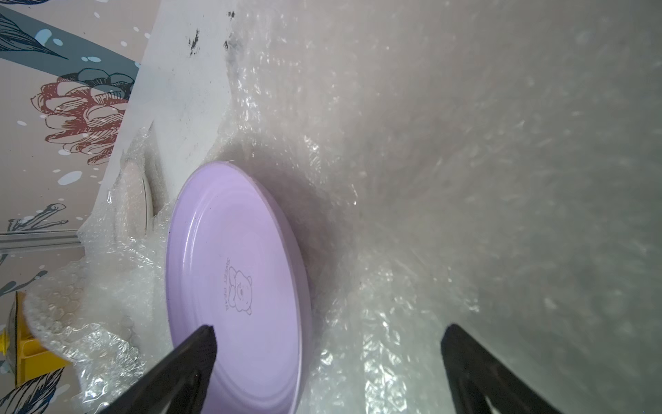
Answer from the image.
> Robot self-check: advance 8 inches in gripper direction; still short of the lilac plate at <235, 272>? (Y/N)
N
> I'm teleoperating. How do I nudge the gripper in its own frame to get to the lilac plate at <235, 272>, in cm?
The TCP reaches the lilac plate at <235, 272> after a tool-frame translation of 8.5 centimetres to the left, 5.5 centimetres down and 9.7 centimetres forward.
